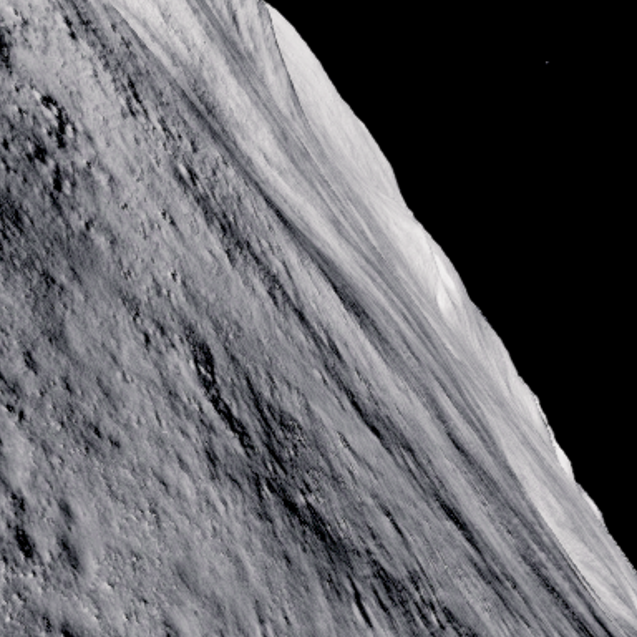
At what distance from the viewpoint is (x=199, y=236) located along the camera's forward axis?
993 inches

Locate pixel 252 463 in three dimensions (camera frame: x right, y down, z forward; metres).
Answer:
(-1.91, 4.23, 15.52)

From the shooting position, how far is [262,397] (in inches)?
775

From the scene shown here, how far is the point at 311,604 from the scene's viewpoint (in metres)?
13.1

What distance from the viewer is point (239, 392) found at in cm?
1817

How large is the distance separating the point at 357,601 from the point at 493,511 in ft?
116

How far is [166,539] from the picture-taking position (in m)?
10.6

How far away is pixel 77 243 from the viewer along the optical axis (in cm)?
1544

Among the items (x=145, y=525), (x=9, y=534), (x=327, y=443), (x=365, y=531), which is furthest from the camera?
(x=327, y=443)

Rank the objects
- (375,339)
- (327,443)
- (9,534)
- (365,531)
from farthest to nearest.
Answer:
1. (375,339)
2. (327,443)
3. (365,531)
4. (9,534)

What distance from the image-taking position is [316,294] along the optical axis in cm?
4019

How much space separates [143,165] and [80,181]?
694 centimetres

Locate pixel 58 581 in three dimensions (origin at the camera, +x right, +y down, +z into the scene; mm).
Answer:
(-3925, 3977, 8095)

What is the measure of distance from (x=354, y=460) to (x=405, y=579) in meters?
5.60

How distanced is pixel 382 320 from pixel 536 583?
3651cm

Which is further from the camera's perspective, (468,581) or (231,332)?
(468,581)

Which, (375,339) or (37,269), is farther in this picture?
(375,339)

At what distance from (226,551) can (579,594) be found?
65.3 metres

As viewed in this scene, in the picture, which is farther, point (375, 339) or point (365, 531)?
point (375, 339)

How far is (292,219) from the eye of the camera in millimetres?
78508

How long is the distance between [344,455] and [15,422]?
15444 millimetres

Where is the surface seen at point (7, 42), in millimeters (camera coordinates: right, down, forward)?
(-11566, -10279, 19866)

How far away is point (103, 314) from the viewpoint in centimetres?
1431
